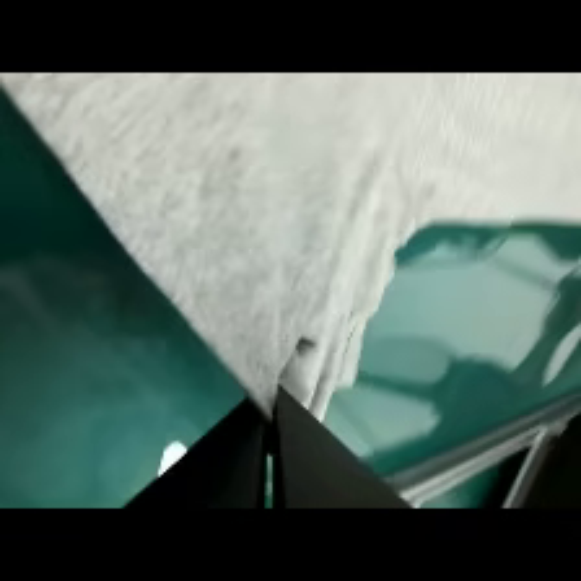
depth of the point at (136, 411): 22.7 centimetres.
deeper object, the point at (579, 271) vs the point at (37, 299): The point at (579, 271).
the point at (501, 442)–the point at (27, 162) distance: 45.5 centimetres.
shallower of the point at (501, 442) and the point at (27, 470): The point at (27, 470).
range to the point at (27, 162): 16.1 centimetres.
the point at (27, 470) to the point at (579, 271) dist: 40.9 centimetres.
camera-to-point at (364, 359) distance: 31.5 centimetres.
